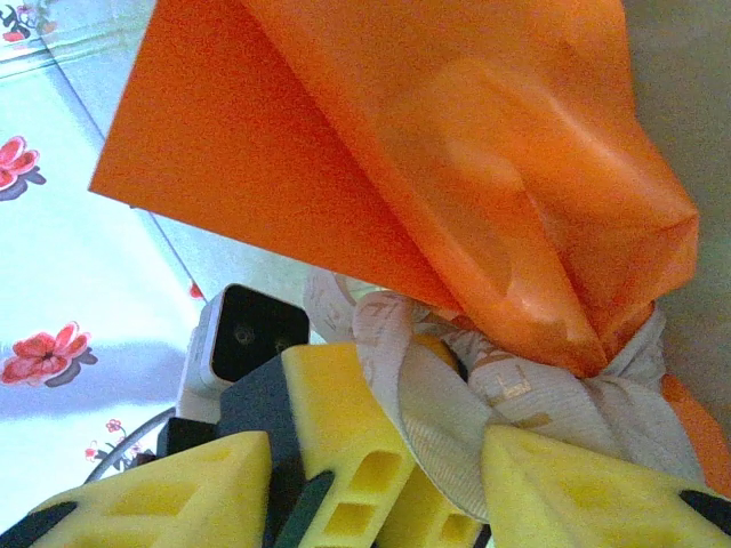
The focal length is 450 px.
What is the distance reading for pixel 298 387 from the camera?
0.095m

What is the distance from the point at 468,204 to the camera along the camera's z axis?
0.243 ft

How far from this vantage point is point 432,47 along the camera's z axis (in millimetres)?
60

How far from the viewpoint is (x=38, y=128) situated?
644mm

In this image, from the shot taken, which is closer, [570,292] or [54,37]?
[570,292]

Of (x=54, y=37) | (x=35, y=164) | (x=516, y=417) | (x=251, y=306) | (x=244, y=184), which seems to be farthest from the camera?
(x=35, y=164)

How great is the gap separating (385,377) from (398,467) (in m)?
0.020

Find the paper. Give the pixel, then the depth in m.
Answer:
(457, 137), 0.067 m

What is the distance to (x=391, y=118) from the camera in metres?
0.063

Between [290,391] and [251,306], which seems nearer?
[290,391]

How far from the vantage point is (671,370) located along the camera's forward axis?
12.5cm

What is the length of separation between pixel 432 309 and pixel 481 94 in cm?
5.0

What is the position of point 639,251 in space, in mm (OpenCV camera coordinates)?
(53, -5, 87)

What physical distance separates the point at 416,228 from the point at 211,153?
35 millimetres

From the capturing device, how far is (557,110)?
6.6 cm

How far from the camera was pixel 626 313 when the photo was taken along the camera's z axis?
90mm

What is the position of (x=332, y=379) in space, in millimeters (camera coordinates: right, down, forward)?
(-8, 23, 96)
